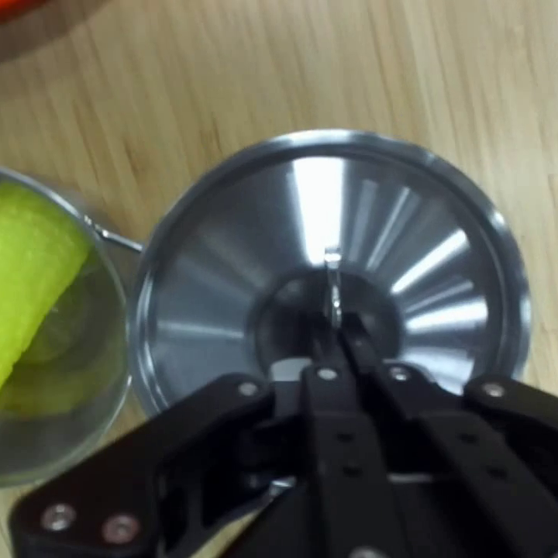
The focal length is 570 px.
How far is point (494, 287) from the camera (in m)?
0.165
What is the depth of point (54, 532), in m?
0.082
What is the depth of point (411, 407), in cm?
11.4
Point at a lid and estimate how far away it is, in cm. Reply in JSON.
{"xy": [336, 204], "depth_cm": 16.2}
